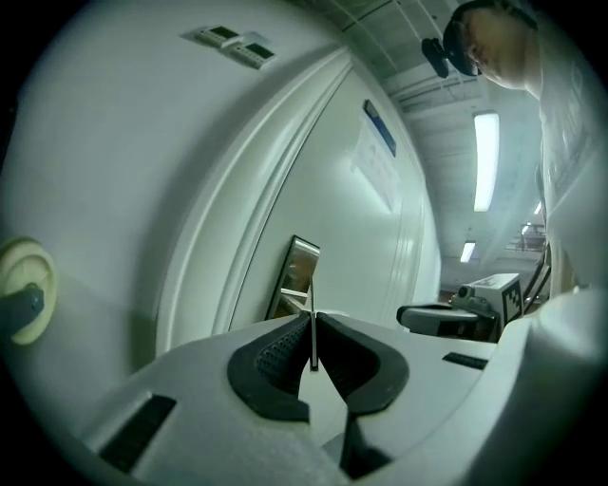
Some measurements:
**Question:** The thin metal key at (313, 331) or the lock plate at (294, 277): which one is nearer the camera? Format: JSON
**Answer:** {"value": "thin metal key"}

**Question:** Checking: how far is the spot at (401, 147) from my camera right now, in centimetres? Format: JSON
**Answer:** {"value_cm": 66.5}

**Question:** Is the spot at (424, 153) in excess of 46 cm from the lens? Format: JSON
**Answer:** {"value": true}

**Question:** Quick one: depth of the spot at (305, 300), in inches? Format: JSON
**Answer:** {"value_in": 11.0}

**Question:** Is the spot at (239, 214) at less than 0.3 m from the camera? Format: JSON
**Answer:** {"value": true}

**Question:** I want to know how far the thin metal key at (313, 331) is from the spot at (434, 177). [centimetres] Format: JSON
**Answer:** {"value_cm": 201.5}

